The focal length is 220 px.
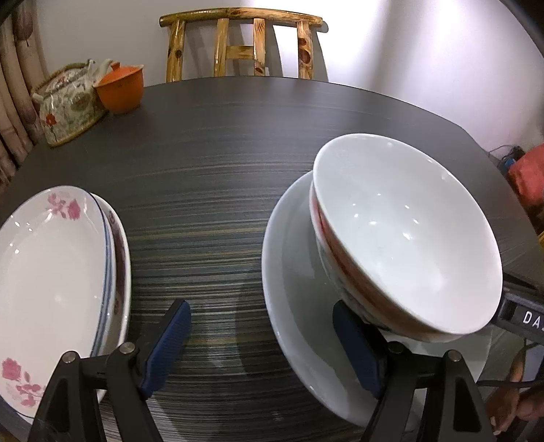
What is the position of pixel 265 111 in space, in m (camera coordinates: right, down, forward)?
(-0.008, -0.154, 0.287)

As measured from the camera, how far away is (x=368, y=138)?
11.5 cm

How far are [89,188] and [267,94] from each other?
11.66 inches

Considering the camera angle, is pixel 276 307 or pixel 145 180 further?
pixel 145 180

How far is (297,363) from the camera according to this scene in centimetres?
6.4

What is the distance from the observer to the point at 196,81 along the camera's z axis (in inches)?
14.35

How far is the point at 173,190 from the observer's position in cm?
18.3

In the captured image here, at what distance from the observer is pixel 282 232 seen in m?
0.097

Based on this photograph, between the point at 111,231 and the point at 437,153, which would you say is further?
the point at 437,153

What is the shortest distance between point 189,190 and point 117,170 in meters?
0.099

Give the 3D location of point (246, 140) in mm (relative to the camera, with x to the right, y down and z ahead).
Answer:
(-28, -90, 238)

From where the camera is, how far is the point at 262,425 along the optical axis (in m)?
0.087

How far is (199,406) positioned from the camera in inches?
3.55

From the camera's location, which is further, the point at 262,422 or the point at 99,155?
the point at 99,155

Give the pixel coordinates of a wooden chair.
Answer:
[241,43]

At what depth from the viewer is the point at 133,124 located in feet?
0.838

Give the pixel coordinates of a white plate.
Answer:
(294,280)

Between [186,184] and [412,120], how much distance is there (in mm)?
476

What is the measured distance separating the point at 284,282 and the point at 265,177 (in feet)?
0.446
